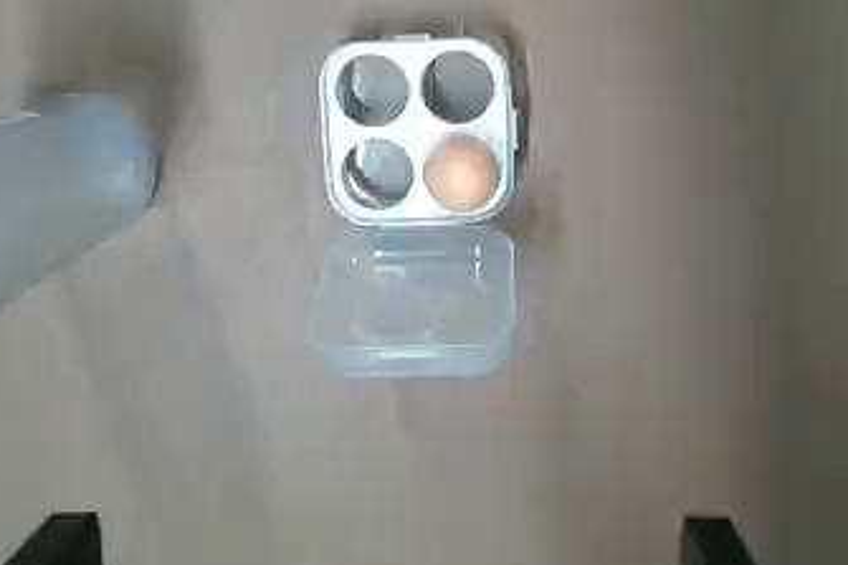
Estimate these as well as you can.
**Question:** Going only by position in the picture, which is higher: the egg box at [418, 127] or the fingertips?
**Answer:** the egg box at [418, 127]

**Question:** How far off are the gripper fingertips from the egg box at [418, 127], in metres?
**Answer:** 0.400 metres

